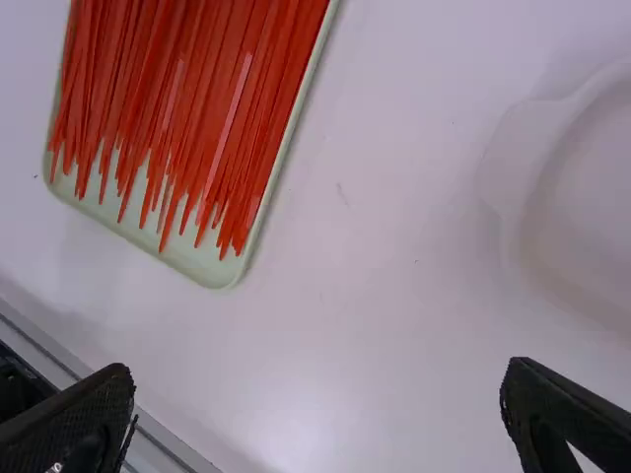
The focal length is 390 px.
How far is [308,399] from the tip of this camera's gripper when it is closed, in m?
0.239

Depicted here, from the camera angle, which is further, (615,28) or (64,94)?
(64,94)

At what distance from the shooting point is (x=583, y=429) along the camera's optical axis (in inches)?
2.66

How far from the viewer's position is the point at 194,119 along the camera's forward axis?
1.060 feet

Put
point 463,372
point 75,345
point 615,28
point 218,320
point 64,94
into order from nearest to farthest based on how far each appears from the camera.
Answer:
point 615,28 < point 463,372 < point 218,320 < point 64,94 < point 75,345

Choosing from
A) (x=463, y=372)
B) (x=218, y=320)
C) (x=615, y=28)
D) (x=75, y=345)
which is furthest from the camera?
(x=75, y=345)

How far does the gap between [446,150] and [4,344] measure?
48.7 centimetres

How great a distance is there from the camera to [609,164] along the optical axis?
0.714ft

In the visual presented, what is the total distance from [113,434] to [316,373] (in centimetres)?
23.6

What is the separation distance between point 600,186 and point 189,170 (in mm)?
297

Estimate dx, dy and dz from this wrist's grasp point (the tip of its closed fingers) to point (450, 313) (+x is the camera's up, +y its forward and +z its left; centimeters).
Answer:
(-1.5, 16.9, -9.0)

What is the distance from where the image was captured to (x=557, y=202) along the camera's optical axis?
0.755 ft

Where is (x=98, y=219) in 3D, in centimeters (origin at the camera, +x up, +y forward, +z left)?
(2.2, 38.6, 22.0)

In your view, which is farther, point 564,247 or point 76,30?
point 76,30

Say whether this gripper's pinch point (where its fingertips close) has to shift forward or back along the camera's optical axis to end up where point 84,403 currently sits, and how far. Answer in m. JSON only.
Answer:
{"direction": "back", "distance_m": 0.019}

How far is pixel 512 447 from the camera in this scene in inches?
10.11

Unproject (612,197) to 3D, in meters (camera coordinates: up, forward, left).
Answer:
(0.025, 0.219, -0.169)

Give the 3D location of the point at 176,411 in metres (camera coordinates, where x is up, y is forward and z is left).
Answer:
(-0.166, 0.374, 0.136)

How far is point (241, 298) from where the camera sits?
330 millimetres

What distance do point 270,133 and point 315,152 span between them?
0.037 meters

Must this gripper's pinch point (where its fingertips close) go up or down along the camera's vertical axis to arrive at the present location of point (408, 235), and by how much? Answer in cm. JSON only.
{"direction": "up", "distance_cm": 3.9}

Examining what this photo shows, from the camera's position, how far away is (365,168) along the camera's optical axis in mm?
276

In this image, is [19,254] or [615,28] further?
[19,254]

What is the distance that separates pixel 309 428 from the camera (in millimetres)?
317

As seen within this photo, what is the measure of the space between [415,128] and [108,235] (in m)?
0.310

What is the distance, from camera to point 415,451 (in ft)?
0.930

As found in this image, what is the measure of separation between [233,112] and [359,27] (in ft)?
0.373
